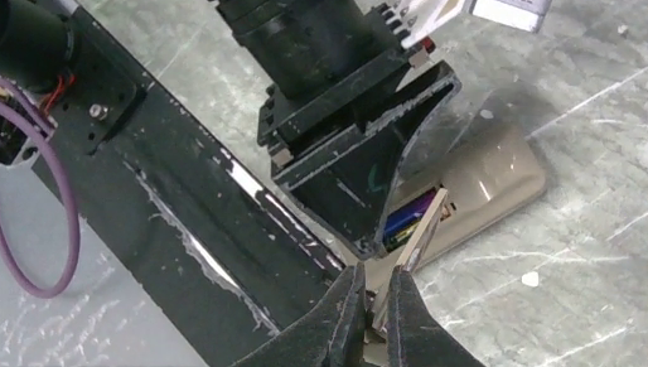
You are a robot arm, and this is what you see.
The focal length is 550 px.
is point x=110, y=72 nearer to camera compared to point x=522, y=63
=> no
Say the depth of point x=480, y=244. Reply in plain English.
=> 0.326 m, roughly.
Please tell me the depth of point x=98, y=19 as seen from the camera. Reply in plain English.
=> The depth is 0.496 m.
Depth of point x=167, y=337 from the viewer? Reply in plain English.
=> 0.406 m.
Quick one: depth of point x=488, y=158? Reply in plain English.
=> That's 0.324 m.
